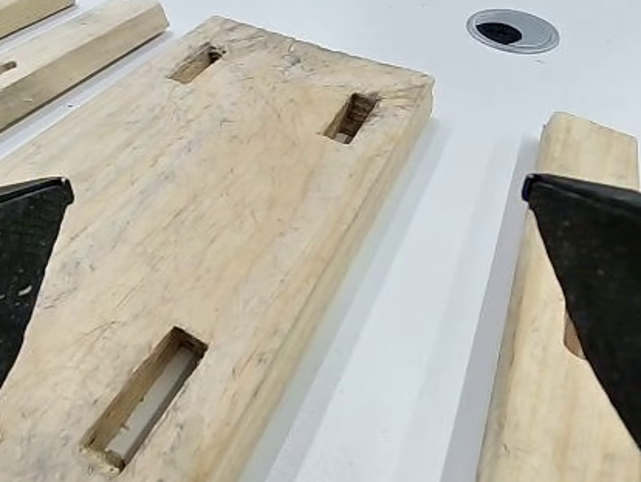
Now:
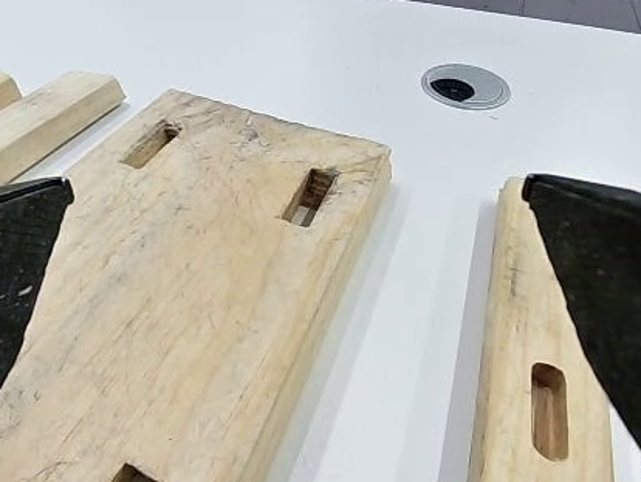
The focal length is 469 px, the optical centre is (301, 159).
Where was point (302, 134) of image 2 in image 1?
[346, 61]
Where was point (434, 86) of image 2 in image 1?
[480, 28]
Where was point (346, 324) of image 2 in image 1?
[381, 238]
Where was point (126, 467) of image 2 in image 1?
[175, 330]
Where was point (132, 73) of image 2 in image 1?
[175, 5]
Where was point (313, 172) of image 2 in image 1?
[355, 97]
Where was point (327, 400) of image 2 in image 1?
[361, 301]
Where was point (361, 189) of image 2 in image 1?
[403, 113]
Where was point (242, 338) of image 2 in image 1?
[284, 233]
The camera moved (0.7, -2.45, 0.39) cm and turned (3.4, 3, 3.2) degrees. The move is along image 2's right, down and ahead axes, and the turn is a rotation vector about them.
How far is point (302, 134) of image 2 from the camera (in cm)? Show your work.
In image 1: (346, 61)
Lens distortion: small
With the camera's turn undone = (346, 61) rotated by (-3.4, -3, -3.2) degrees = (316, 88)
Disparity in y = 88 - 134 = -46 px
Pixels from centre = 88 - 159 = -71 px
Depth = (focal length * move down - pixels from centre * move ahead) / disparity = (469 * (-2.45) - (-71) * 0.39) / (-46) = (-1149.05 - (-27.69)) / (-46) = -1121.36 / (-46) = 24.4 cm
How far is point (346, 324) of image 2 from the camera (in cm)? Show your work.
In image 1: (381, 238)
Lens distortion: small
With the camera's turn undone = (381, 238) rotated by (-3.4, -3, -3.2) degrees = (362, 262)
Disparity in y = 262 - 324 = -62 px
Pixels from centre = 262 - 159 = 103 px
Depth = (focal length * move down - pixels from centre * move ahead) / disparity = (469 * (-2.45) - 103 * 0.39) / (-62) = (-1149.05 - 40.17) / (-62) = -1189.22 / (-62) = 19.2 cm
